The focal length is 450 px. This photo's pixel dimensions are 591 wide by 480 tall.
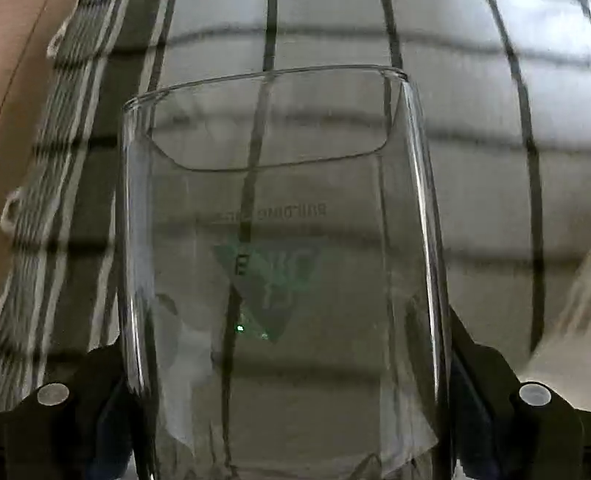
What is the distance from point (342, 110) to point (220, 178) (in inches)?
1.13

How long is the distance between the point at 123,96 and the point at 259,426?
0.185 metres

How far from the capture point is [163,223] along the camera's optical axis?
90mm

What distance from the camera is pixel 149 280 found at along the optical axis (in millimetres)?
89

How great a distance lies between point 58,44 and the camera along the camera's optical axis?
232mm

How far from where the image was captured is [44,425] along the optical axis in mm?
67

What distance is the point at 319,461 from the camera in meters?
0.079

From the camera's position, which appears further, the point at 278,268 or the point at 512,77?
the point at 512,77

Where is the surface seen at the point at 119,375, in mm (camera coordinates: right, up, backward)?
(-36, -29, -87)

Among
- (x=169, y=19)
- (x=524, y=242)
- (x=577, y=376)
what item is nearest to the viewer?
(x=577, y=376)

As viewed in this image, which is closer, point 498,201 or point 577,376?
point 577,376

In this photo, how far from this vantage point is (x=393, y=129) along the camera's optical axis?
3.57 inches

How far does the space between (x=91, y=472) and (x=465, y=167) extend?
0.560ft

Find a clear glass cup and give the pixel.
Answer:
(288, 315)

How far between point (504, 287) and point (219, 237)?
125 millimetres

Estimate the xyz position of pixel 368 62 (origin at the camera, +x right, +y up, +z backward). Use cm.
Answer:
(3.4, 8.2, -19.7)

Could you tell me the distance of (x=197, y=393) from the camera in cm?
8.4

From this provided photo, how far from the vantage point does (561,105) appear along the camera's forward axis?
181 millimetres

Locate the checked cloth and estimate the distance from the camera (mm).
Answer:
(544, 35), 191 mm
